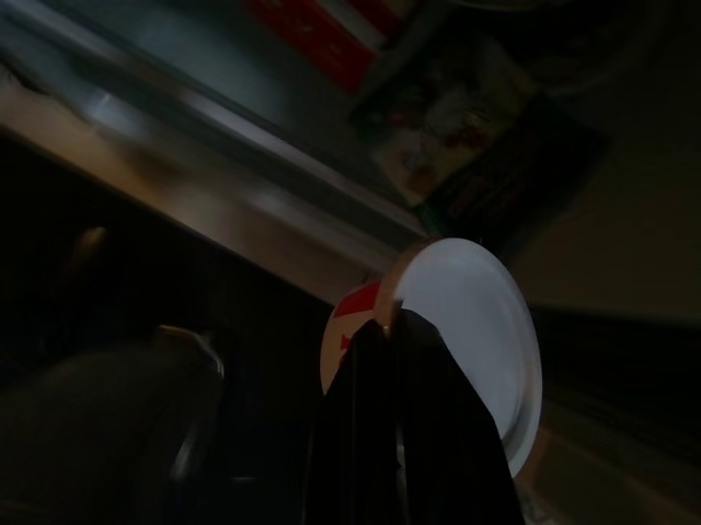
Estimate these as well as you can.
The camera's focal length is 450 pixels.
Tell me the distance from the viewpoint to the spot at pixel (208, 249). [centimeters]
79.9 cm.
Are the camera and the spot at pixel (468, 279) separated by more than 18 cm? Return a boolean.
False
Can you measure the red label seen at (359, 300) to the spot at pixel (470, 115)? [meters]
0.229 m.
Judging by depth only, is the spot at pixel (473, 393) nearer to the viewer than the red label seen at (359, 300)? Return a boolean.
True
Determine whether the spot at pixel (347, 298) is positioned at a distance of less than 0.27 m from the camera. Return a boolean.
True
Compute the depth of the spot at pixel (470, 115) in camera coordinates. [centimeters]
31.8 cm.
